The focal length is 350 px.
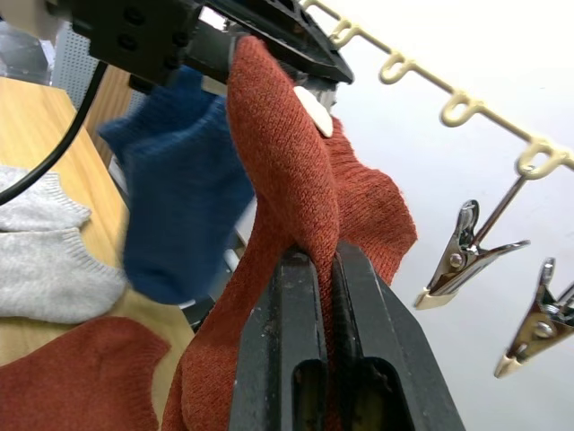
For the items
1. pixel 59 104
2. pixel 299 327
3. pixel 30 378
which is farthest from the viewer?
pixel 59 104

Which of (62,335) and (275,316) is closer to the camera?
(275,316)

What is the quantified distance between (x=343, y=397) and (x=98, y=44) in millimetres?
125

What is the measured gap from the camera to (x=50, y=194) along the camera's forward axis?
12.75 inches

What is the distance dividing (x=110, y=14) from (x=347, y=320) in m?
0.114

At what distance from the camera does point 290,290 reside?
70 millimetres

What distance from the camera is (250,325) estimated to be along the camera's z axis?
6.6 centimetres

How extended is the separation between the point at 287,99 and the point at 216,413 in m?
0.090

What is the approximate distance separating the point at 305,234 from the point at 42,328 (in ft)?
0.806

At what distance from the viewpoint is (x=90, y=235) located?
317 millimetres

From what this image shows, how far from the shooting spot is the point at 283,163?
0.289 feet

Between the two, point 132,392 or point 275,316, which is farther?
point 132,392

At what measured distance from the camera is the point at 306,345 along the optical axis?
0.060 metres

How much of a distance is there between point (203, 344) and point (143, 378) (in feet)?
0.520

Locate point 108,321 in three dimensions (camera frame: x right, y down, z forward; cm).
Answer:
(-13.5, 7.9, 26.0)

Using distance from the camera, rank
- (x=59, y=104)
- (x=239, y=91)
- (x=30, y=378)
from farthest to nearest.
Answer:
(x=59, y=104) > (x=30, y=378) > (x=239, y=91)

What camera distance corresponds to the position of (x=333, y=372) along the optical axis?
0.216 feet

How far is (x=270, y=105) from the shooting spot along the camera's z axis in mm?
90

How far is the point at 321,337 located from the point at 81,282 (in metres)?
0.270

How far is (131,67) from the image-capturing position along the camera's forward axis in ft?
0.387

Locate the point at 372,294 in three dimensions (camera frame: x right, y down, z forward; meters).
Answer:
(0.017, 0.016, 0.071)

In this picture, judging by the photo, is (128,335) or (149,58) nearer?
(149,58)

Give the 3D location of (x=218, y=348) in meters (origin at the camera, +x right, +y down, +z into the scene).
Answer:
(-0.023, 0.044, 0.114)
